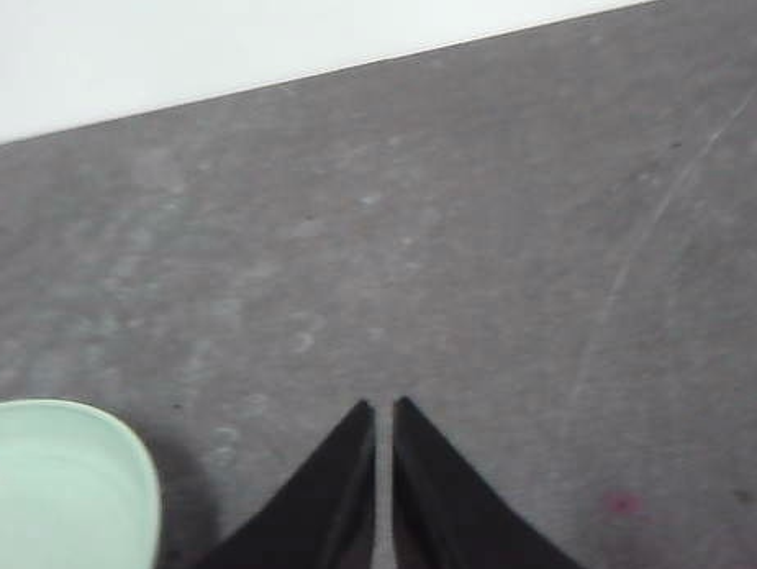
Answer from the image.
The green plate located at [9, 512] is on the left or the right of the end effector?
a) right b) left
b
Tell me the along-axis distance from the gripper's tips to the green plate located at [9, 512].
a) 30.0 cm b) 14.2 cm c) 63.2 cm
b
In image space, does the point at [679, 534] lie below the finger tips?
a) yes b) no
a
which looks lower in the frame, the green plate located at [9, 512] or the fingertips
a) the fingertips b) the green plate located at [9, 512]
b
